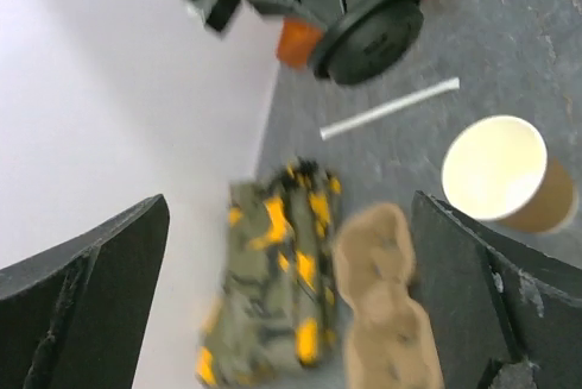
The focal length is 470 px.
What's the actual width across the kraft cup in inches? 3.2 inches
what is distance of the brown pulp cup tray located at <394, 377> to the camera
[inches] 18.0 inches
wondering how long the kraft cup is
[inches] 4.5 inches
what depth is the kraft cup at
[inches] 14.3 inches
